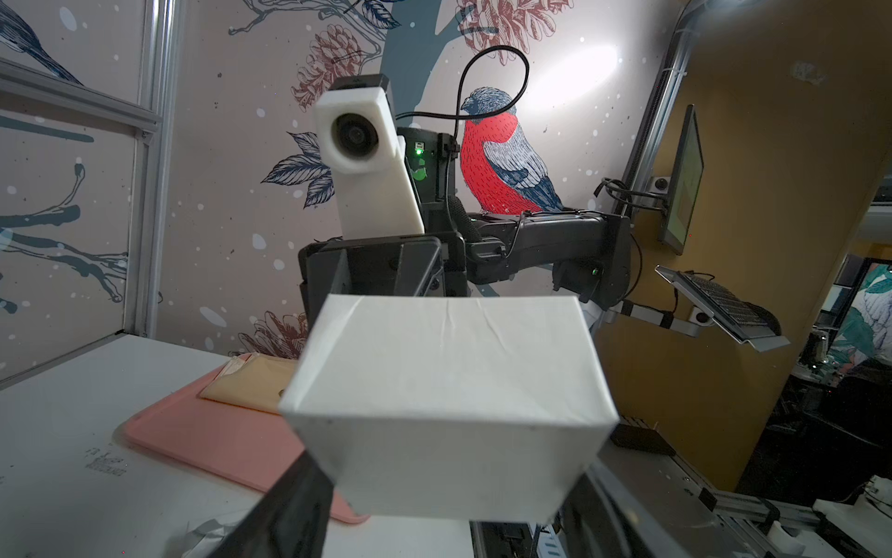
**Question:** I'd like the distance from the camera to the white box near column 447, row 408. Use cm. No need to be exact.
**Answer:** Its depth is about 7cm.

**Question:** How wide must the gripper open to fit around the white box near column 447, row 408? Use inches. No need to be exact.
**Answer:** Something like 3in.

